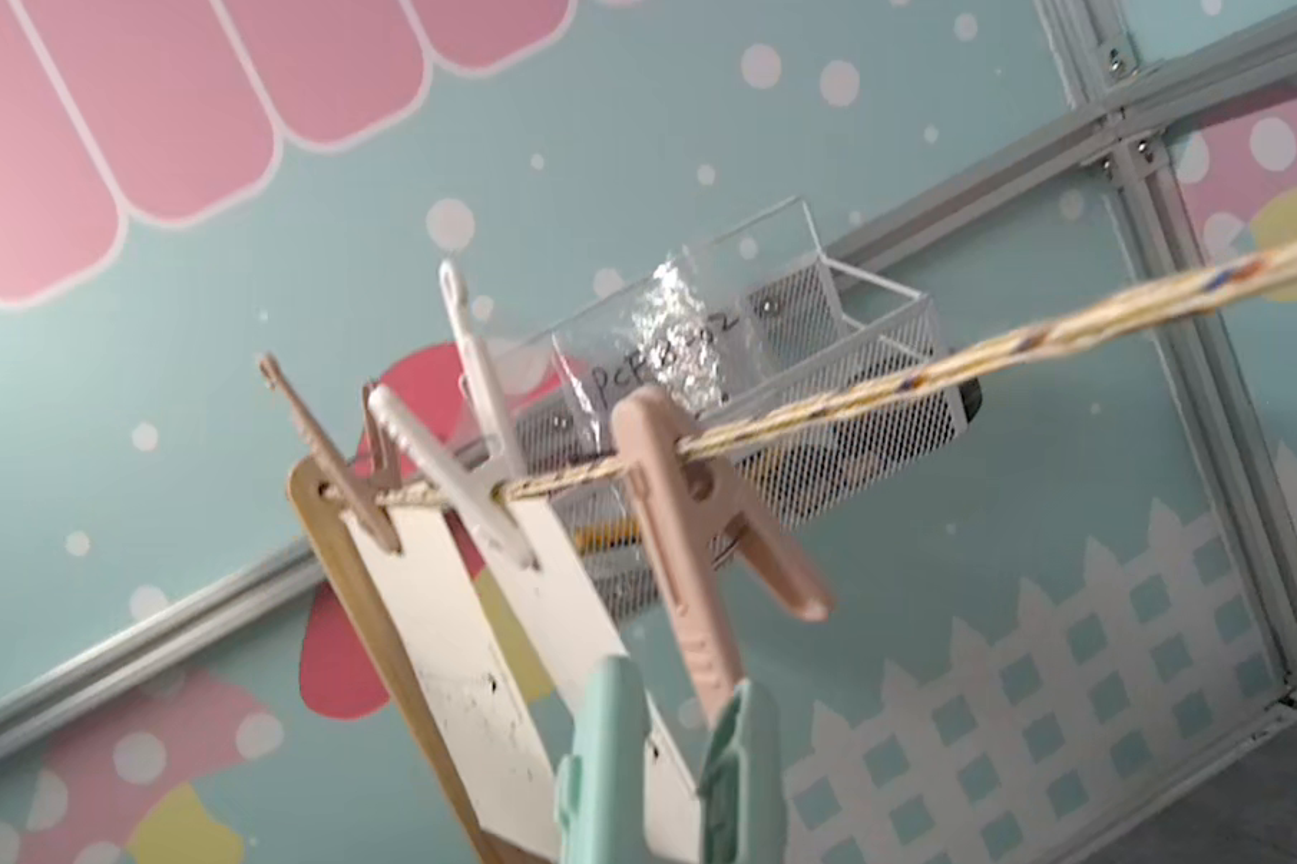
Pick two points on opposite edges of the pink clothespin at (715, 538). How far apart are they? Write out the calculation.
Actual size ≈ 2.6 cm
Edge pixels: (650, 562), (777, 517)
Size in the image = √((777 - 650)² + (562 - 517)²) = 135 px
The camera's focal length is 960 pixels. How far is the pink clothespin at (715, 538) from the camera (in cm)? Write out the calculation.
Distance = focal length × actual size / size in the image = 960 × 2.6 / 135 = 18.5 cm
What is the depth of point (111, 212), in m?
0.587
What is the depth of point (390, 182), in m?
0.616
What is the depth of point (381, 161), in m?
0.613
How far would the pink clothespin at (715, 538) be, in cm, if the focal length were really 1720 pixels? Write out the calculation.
Distance = focal length × actual size / size in the image = 1720 × 2.6 / 135 = 33.1 cm
